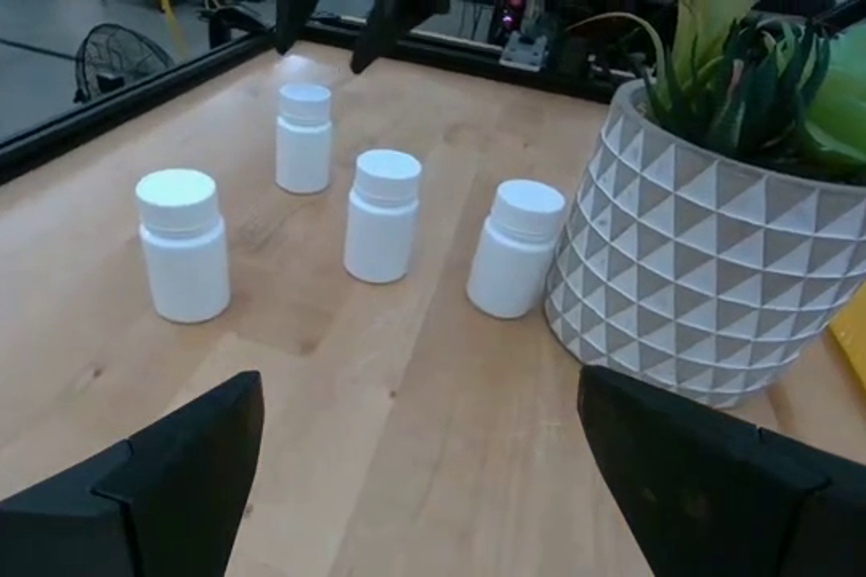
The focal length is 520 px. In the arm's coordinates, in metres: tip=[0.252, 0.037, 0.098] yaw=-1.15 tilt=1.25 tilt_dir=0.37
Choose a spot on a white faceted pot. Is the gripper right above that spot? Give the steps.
White faceted pot: at (716, 255)
Going straight down, the gripper lands: below the image
Offset right in the image ≈ 0.134 m
Offset up in the image ≈ 0.100 m
Image right, in the arm's axes = (cos(yaw), sin(yaw)) = (cos(-1.15), sin(-1.15)) = (0.408, -0.913)
Image up, in the arm's axes = (-sin(yaw), cos(yaw)) = (0.913, 0.408)
Move = offset right · image right + offset up · image up = 0.134 · (0.408, -0.913) + 0.100 · (0.913, 0.408) = (0.146, -0.082) m
Goal = tip + move = (0.252, 0.037) + (0.146, -0.082) = (0.398, -0.045) m
Length of the move = √(0.146² + (-0.082)²) = 0.167 m
Lined up (within 0.02 m)? 0.167 ≥ 0.02, so no
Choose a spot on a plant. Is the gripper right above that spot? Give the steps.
Plant: at (748, 98)
Going straight down, the gripper lands: below the image
Offset right in the image ≈ 0.123 m
Offset up in the image ≈ 0.116 m
Image right, in the arm's axes = (cos(yaw), sin(yaw)) = (cos(-1.15), sin(-1.15)) = (0.408, -0.913)
Image up, in the arm's axes = (-sin(yaw), cos(yaw)) = (0.913, 0.408)
Move = offset right · image right + offset up · image up = 0.123 · (0.408, -0.913) + 0.116 · (0.913, 0.408) = (0.156, -0.065) m
Goal = tip + move = (0.252, 0.037) + (0.156, -0.065) = (0.408, -0.028) m
Length of the move = √(0.156² + (-0.065)²) = 0.169 m
Lined up (within 0.02 m)? 0.169 ≥ 0.02, so no
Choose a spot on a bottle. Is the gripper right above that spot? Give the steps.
Bottle: at (182, 229)
Going straight down, the gripper lands: below the image
Offset right in the image ≈ -0.090 m
Offset up in the image ≈ 0.130 m
Image right, in the arm's axes = (cos(yaw), sin(yaw)) = (cos(-1.15), sin(-1.15)) = (0.408, -0.913)
Image up, in the arm's axes = (-sin(yaw), cos(yaw)) = (0.913, 0.408)
Move = offset right · image right + offset up · image up = -0.090 · (0.408, -0.913) + 0.130 · (0.913, 0.408) = (0.082, 0.135) m
Goal = tip + move = (0.252, 0.037) + (0.082, 0.135) = (0.334, 0.172) m
Length of the move = √(0.082² + 0.135²) = 0.158 m
Lined up (within 0.02 m)? 0.158 ≥ 0.02, so no
